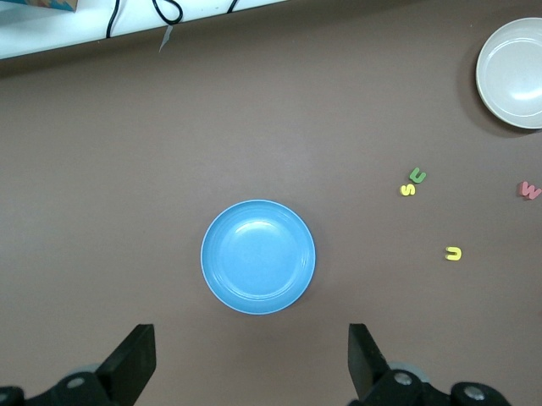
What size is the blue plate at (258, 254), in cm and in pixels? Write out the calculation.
Real span ≈ 19.8 cm
Edge pixels: (258, 200), (258, 314)
Span in pixels = 314 − 200 = 114 px
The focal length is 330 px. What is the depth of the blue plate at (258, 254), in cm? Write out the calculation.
Distance from the camera = focal length × real span / span in pixels = 330 × 19.8 / 114 = 57.3 cm
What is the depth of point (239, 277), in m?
0.58
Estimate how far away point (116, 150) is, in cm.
59.7
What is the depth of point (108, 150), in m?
0.60
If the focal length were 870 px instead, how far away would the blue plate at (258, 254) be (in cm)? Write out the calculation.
Distance from the camera = focal length × real span / span in pixels = 870 × 19.8 / 114 = 151.1 cm
